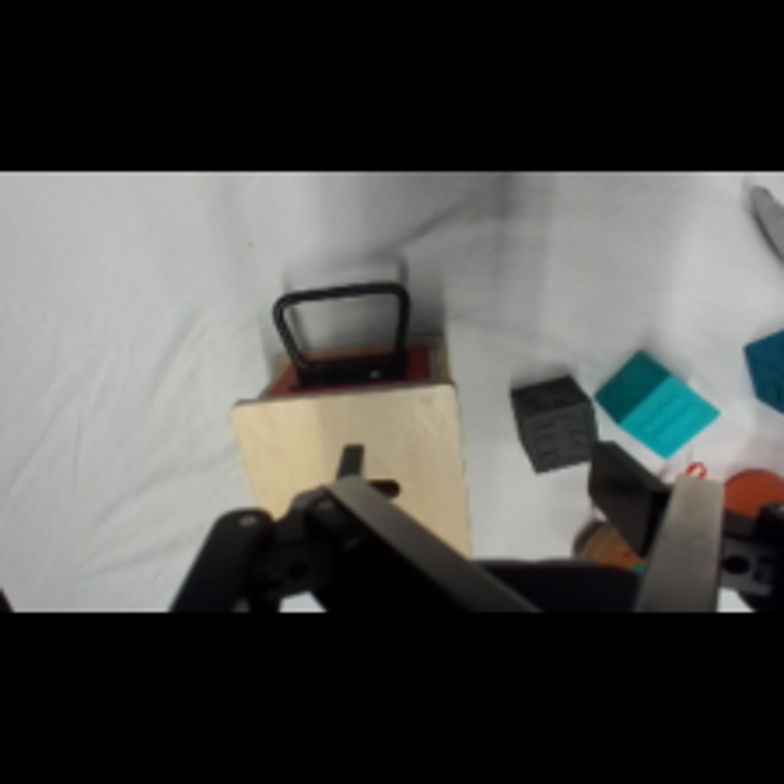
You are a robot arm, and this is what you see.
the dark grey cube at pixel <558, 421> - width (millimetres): 59
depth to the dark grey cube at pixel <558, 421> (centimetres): 34.6
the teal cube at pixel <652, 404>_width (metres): 0.052
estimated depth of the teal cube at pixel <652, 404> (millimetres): 337
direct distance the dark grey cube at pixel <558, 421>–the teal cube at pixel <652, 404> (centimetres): 7.4
